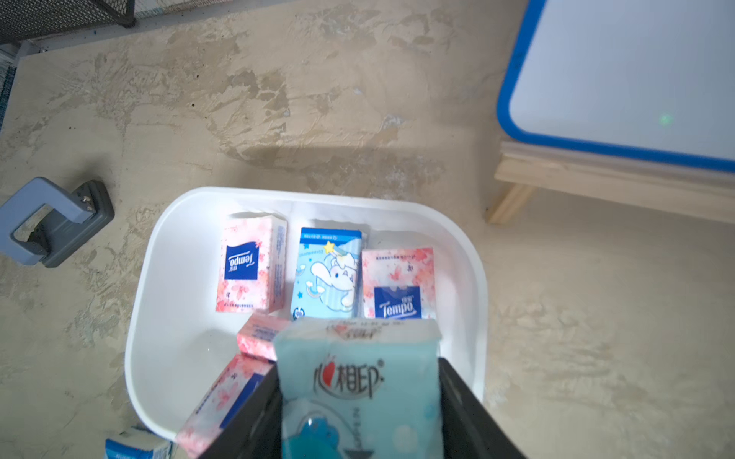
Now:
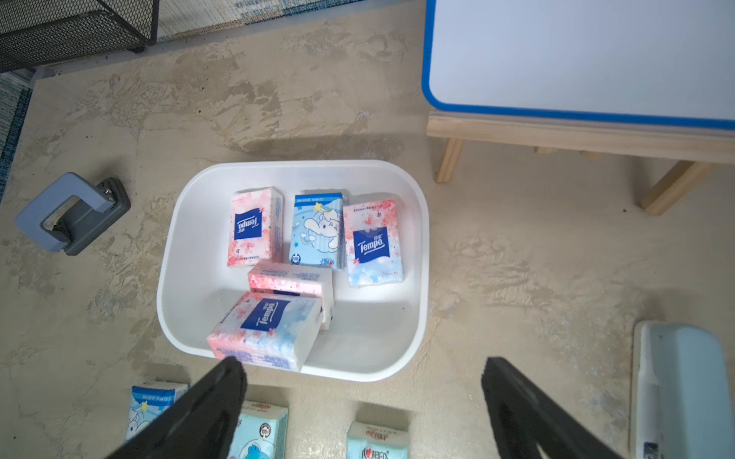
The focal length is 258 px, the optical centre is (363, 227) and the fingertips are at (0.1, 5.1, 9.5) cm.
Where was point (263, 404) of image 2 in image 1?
out of view
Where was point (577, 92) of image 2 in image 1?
out of view
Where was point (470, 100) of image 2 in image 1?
[574, 131]
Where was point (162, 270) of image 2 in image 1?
[131, 319]
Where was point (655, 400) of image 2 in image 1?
out of view
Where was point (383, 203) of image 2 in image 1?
[417, 252]
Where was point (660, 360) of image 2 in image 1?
out of view
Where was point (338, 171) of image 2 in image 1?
[358, 209]
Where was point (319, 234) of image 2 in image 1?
[330, 285]
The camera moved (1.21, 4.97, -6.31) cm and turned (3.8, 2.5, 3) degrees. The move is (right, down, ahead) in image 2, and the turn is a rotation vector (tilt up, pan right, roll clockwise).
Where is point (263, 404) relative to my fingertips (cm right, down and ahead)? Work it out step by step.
Match in image 1: out of view, so can't triangulate
Depth by eye ≈ 26.1 cm
Right of the camera ≈ -10.1 cm
Down from the camera ≈ 16.8 cm
From the fingertips = (right, down, depth) − fingertips = (-10.1, 16.8, 26.1) − (0.1, 5.1, 9.5) = (-10.2, 11.7, 16.6) cm
Between the fingers? no
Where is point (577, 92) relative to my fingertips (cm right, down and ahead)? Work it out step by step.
Match in image 1: out of view, so can't triangulate
Depth by eye ≈ 16.7 cm
Right of the camera ≈ 13.9 cm
Down from the camera ≈ -8.2 cm
From the fingertips = (right, down, depth) − fingertips = (13.9, -8.2, 16.7) − (0.1, 5.1, 9.5) = (13.8, -13.3, 7.2) cm
Between the fingers? no
